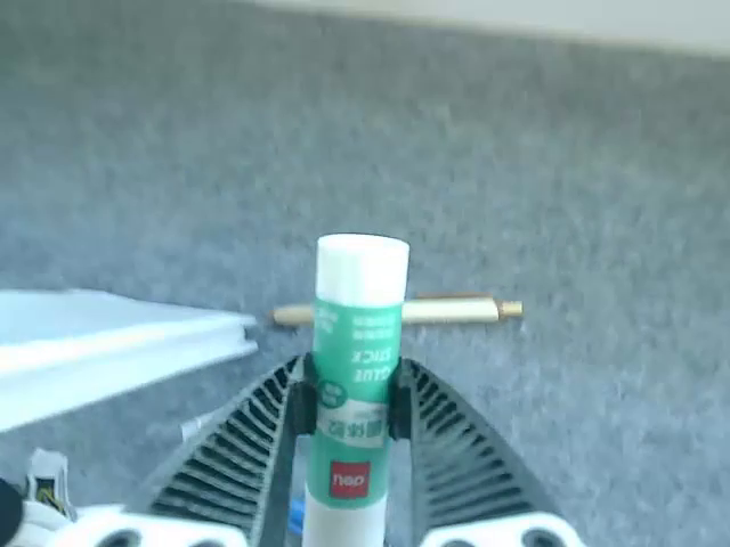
Between the spot at 577,270 and the spot at 406,129, the object deeper in the scene is the spot at 406,129.
Relative to the camera, the spot at 546,358 sits at a depth of 275 millimetres.
The spot at 546,358 and the spot at 541,359 are 3 millimetres apart.
The camera's distance to the spot at 427,62 comes out to 406 millimetres.
Ranking the spot at 30,176 and the spot at 632,282 by depth, the farther comes out as the spot at 30,176.
From the lens, the spot at 541,359 is about 275 millimetres away.
A straight line from the spot at 406,129 to the spot at 30,176 would be 279 millimetres long.
